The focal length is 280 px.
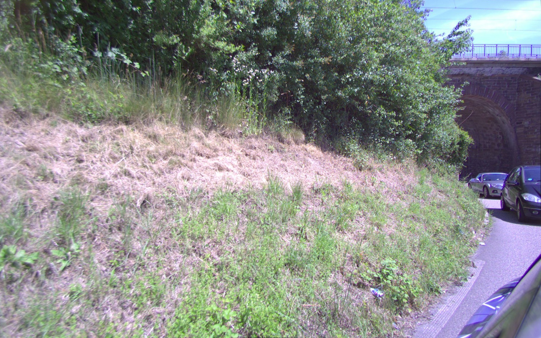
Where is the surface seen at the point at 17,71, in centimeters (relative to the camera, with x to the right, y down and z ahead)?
(-277, -101, 310)

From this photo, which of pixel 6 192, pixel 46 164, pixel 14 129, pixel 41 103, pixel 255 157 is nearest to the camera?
pixel 6 192

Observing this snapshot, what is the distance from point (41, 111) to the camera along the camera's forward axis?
2866 millimetres

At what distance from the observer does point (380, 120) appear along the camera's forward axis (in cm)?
772

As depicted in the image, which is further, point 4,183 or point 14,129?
point 14,129

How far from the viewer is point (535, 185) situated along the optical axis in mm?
7739

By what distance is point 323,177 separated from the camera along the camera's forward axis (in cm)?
457

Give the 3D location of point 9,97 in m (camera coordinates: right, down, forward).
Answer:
(-2.46, -0.62, 2.67)

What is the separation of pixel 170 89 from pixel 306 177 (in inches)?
98.6

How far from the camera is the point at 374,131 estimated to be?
7264 millimetres

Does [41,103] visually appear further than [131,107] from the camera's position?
No

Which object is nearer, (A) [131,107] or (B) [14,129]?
(B) [14,129]

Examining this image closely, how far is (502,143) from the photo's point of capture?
960 inches

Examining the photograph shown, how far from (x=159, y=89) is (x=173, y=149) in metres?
1.22

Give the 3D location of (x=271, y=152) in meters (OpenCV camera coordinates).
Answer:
(0.08, -0.22, 4.75)

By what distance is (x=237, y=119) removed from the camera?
189 inches

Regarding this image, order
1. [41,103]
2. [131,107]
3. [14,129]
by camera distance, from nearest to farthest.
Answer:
[14,129], [41,103], [131,107]

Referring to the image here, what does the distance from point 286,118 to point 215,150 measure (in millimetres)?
2396

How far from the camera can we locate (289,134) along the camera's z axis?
5548 mm

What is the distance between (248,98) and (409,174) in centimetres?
530

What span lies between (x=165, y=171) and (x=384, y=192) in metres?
4.23

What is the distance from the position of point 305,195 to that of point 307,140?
2.36m

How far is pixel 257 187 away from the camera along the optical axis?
3431mm
